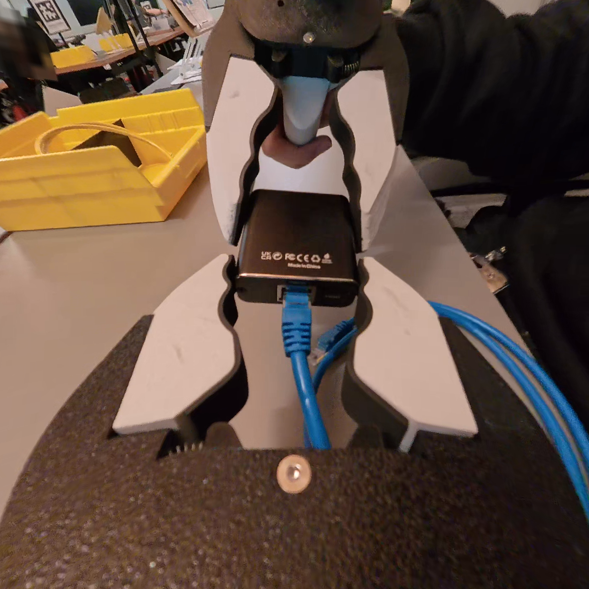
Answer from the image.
Prompt: I want to know how far the point at (267, 1) is from the camera. Use millimetres. Just the number.
Response: 132

Prompt: Of the point at (399, 402) and the point at (154, 205), is the latter farther from the camera?
Response: Yes.

Prompt: The point at (285, 70) to the point at (399, 402), how far? Use millimetres. Just the number.
Response: 169

